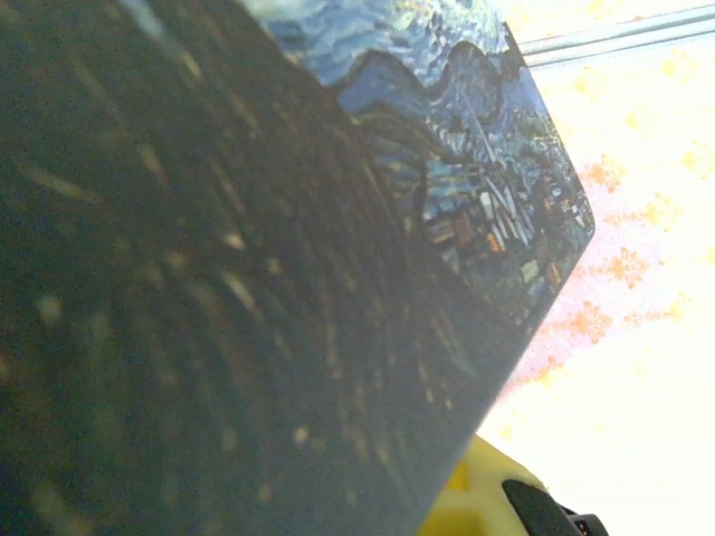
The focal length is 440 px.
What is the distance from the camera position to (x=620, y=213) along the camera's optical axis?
62.8 centimetres

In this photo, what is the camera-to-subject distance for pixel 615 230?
627mm

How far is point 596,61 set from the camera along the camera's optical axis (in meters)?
0.665

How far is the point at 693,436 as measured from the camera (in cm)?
56.7

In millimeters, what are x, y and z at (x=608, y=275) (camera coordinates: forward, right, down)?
(619, 364, 9)

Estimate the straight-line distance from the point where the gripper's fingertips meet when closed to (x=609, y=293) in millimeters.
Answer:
634

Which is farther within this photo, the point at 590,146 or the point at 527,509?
the point at 590,146

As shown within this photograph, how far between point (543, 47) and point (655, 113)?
0.623 ft

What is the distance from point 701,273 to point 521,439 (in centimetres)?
33.6

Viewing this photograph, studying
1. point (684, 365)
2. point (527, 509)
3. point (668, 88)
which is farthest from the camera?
point (668, 88)

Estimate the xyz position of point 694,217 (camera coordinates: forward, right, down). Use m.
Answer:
(0.609, 0.479, -0.073)

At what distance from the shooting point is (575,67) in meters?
0.670

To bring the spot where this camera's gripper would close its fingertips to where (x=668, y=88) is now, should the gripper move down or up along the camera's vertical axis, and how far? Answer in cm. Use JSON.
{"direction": "up", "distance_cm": 30.0}

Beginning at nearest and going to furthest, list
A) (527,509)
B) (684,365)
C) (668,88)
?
(527,509) → (684,365) → (668,88)

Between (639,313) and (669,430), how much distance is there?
0.156 metres

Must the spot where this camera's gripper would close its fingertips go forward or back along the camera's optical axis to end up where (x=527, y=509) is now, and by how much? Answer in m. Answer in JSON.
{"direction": "back", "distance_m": 0.037}

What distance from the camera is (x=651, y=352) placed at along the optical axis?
592 millimetres

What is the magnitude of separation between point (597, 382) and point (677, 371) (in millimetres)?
102

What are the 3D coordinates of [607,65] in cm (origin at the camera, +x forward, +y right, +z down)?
(66.1, 38.8, -31.0)

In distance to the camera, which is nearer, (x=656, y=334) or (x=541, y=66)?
(x=656, y=334)

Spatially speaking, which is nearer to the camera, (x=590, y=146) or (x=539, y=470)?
(x=539, y=470)

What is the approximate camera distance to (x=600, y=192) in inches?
25.13

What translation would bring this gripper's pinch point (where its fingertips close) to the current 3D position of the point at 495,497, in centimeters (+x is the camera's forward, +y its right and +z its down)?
(-3.5, 1.8, -0.4)

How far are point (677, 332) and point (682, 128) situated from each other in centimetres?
29.3

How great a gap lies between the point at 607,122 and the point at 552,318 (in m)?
0.307

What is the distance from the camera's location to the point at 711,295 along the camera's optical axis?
1.933ft

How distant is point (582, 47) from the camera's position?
0.650 m
